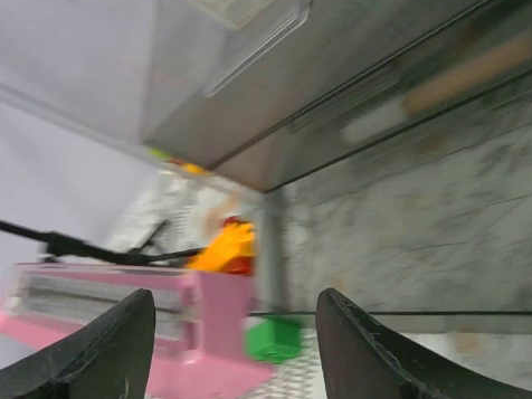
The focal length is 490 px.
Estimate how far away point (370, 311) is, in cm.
31.3
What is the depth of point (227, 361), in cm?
36.4
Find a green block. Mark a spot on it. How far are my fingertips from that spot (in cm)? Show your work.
Where the fingertips would meet: pixel (234, 299), depth ≈ 14.9 cm
Green block: pixel (273, 339), depth ≈ 34.6 cm
Ahead = object depth − fingertip depth = 34.6 − 14.9 = 19.7 cm
Right of the fingertips ≈ 2.7 cm
Down from the fingertips ≈ 5.3 cm
Straight-line distance = √(ahead² + right² + down²) = √(19.7² + 2.7² + 5.3²) = 20.6 cm
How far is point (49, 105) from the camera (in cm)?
62.9
